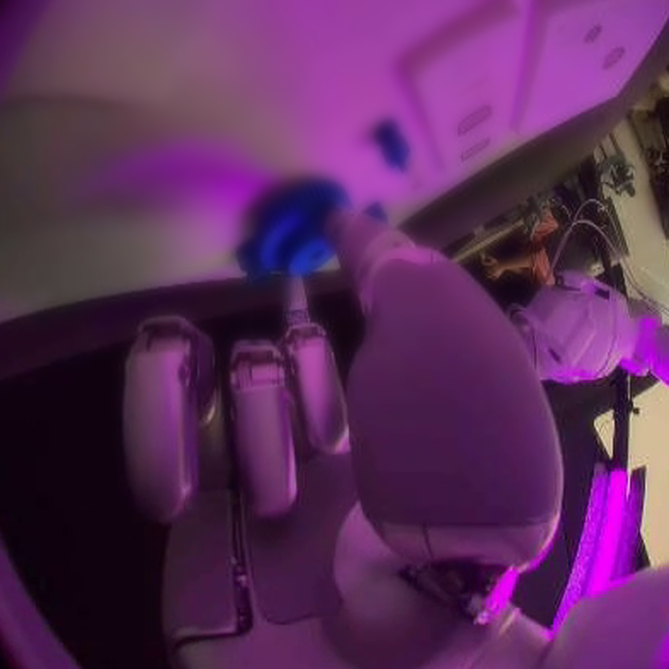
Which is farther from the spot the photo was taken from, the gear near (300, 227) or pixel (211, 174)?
gear near (300, 227)
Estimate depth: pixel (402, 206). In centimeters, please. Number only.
19.8
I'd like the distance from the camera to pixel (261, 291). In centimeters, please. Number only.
26.9
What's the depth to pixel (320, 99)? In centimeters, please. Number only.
6.9
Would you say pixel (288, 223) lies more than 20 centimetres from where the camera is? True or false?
False
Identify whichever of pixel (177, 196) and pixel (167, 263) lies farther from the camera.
pixel (167, 263)
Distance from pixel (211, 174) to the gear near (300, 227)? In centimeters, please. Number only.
5.4
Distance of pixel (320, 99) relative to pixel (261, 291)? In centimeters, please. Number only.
21.8
